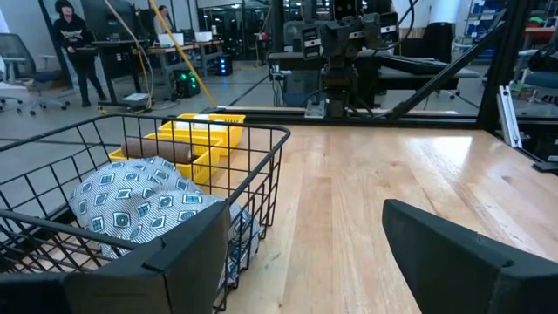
Prompt: How far to the left or right of where the gripper is pointing is the brown gauze roll? A rough figure will do.
Response: 240 mm to the left

Prompt: How far apart are the fingertips and the yellow basket at pixel (202, 178)? A rough figure will do.
Response: 388 mm

Prompt: Going 400 mm along the direction the fingers point: short of the brown gauze roll still?
Response: no

